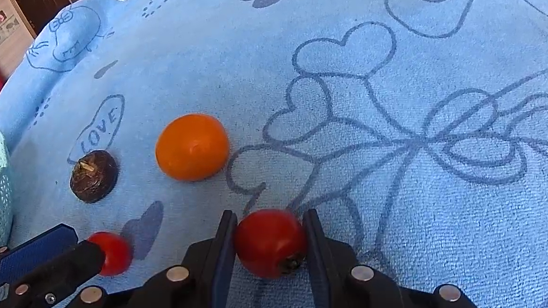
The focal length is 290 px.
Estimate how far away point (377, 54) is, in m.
0.180
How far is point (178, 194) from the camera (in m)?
0.162
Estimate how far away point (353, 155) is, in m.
0.140
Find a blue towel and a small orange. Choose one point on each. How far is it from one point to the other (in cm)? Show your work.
Blue towel: at (408, 84), depth: about 15.8 cm
Small orange: at (192, 151), depth: about 14.6 cm
Gap in the image plane: about 12.8 cm
Depth gap = 15.8 - 14.6 = 1.2 cm
Straight-line distance = sqrt(gap in the image plane^2 + depth gap^2) = sqrt(12.8^2 + 1.2^2) = 12.9 cm
